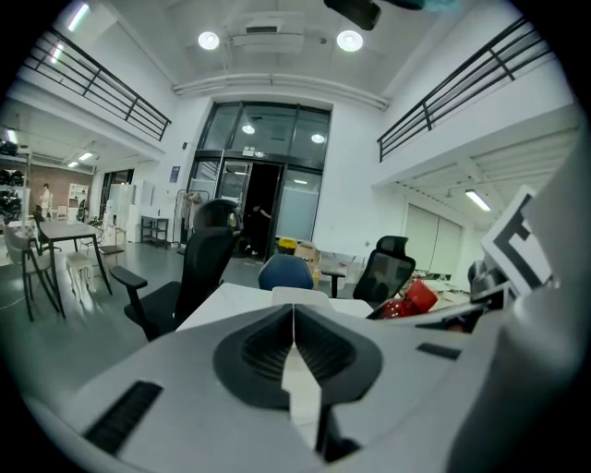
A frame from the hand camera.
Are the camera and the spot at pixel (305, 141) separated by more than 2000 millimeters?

Yes

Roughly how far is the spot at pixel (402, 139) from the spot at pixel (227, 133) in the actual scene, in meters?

About 4.295 meters.

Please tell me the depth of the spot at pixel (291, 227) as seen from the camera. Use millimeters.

3422 millimeters.

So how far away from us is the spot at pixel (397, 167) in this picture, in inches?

It's 84.5 inches away.

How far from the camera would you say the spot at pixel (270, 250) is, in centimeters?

I'd say 337.2 centimeters.

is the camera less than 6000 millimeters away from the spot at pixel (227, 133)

Yes

